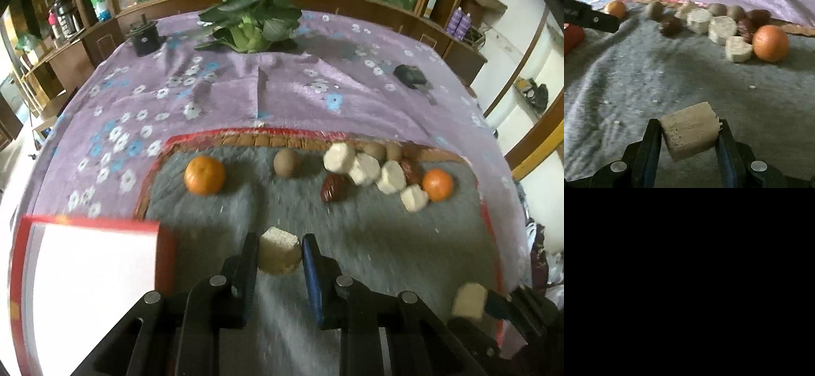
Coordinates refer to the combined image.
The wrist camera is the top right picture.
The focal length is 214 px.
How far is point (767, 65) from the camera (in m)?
0.19
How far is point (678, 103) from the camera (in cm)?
18.4
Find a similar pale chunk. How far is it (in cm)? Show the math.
Location: (691, 136)
Edges: (665, 140), (719, 121)
Size in pixels = √((719 − 665)² + (140 − 121)²) = 57 px
Actual size ≈ 2.9 cm
Depth = focal length × actual size ÷ size in pixels = 214 × 2.9 ÷ 57 = 10.9 cm
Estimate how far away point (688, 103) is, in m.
0.18
